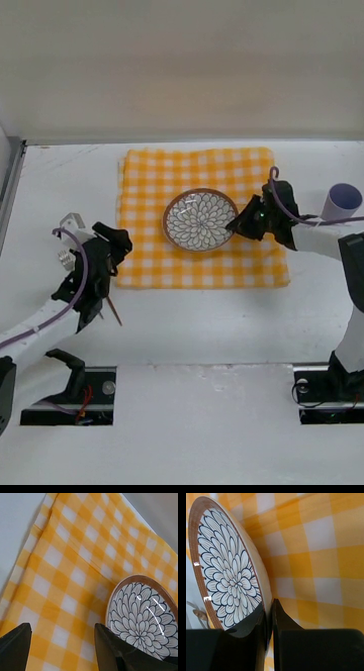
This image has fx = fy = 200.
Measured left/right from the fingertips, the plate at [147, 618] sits 15.0 cm to the right.
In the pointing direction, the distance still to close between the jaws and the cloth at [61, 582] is 12.7 cm.
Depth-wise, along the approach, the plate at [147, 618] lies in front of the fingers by 14.6 cm.
